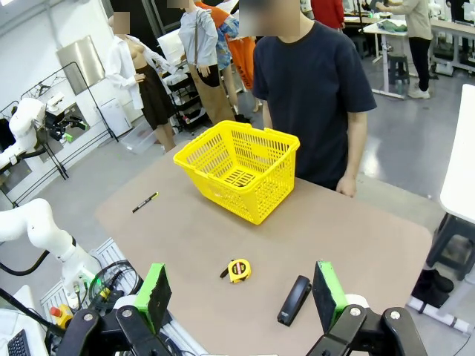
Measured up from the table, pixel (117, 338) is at fifty-three centimetres.
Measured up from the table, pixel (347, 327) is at fifty-one centimetres.
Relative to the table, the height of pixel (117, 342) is fifty-two centimetres.
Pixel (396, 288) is zero centimetres above the table.
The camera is sixty-one centimetres above the table.
